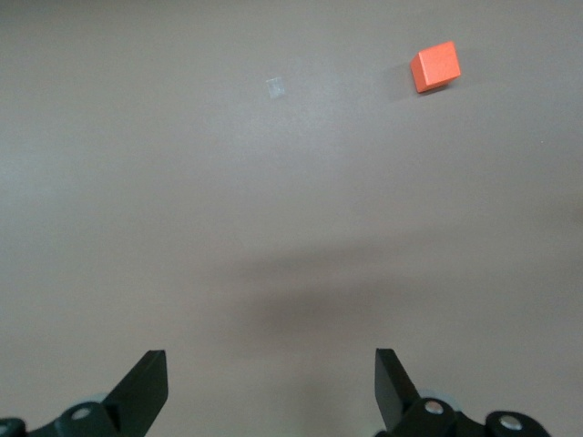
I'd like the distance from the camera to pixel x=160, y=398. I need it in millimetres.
142 millimetres
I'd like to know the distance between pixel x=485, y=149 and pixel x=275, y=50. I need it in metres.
0.361 metres
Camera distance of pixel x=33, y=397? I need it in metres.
0.658 metres
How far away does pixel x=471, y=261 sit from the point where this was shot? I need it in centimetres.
57.3 centimetres
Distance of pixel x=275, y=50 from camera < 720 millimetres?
yep
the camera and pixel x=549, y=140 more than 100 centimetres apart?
nope
